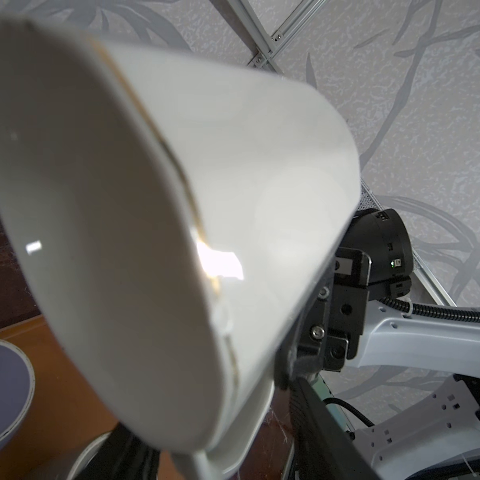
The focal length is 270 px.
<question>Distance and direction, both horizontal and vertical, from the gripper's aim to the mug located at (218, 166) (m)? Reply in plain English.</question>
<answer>0.001 m left and 0.078 m up to line up with the mug located at (218, 166).</answer>
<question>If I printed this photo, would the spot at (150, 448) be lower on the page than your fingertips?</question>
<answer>Yes.</answer>
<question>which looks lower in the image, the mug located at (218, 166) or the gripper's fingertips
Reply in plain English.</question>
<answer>The gripper's fingertips are lower in the image.</answer>
